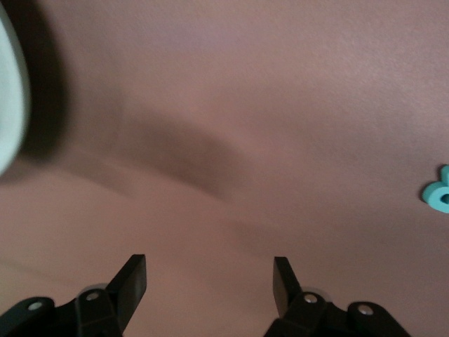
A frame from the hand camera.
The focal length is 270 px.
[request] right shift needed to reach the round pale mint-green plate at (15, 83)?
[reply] nope
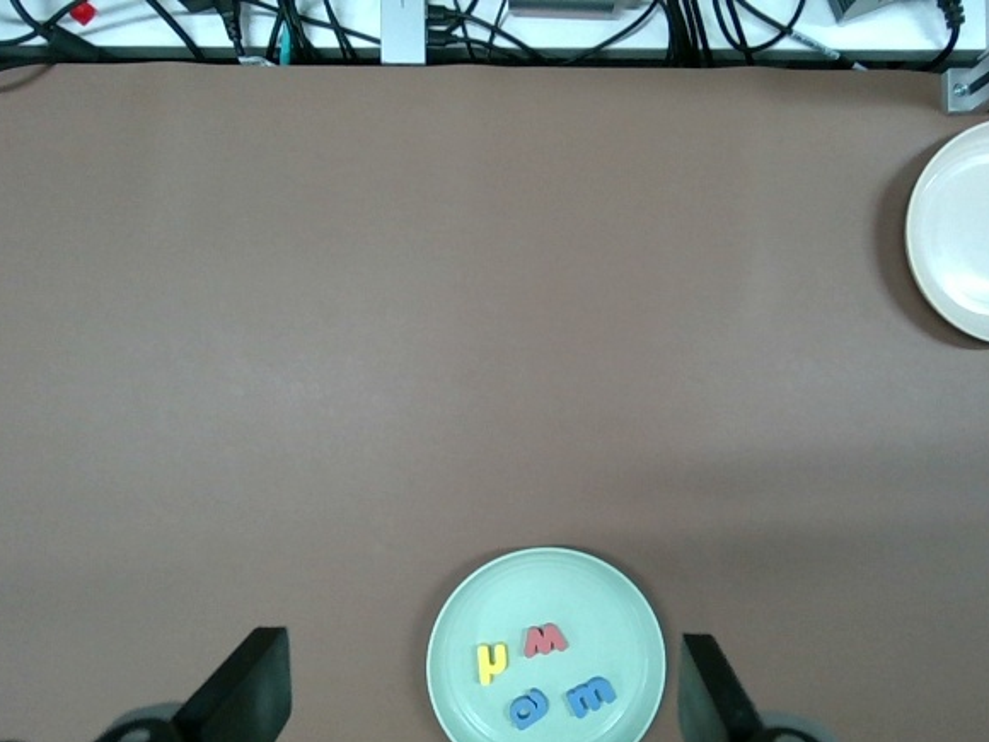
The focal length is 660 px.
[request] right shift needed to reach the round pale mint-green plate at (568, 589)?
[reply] yep
